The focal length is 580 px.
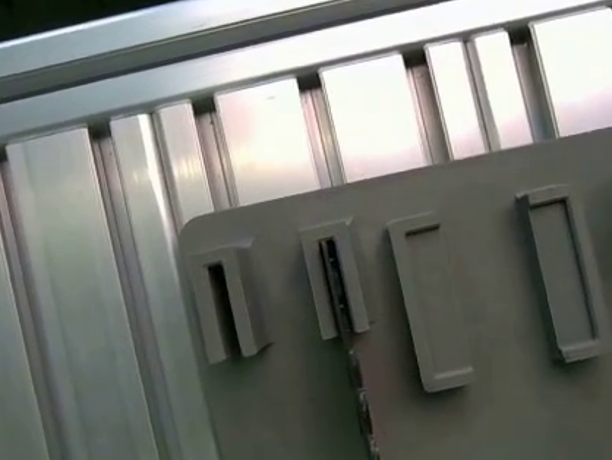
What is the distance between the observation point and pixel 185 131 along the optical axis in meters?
0.216

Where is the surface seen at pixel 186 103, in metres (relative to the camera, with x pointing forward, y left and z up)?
(0.217, 0.043, 0.046)

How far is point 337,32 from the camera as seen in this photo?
0.214 metres

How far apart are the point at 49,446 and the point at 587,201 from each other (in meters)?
0.212

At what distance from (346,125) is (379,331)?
7.5cm

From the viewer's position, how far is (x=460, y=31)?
0.212 m

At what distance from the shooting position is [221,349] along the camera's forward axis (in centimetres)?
18.0

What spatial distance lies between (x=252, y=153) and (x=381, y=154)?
47 millimetres

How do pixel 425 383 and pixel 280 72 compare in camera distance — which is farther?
pixel 280 72

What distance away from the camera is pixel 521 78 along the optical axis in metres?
0.215

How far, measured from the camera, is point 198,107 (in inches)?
8.63

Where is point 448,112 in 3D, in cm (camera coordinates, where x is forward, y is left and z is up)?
(21.0, -5.2, 4.3)

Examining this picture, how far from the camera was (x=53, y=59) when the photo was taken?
219mm

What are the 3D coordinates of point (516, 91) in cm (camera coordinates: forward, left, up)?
(21.0, -7.7, 5.1)

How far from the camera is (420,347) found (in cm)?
18.9

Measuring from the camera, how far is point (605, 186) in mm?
199

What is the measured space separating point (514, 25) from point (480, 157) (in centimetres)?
5.3

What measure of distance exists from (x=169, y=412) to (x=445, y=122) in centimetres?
14.5

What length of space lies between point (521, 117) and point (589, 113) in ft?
0.081

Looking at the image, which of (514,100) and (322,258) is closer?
(322,258)

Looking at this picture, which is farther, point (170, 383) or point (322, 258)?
point (170, 383)
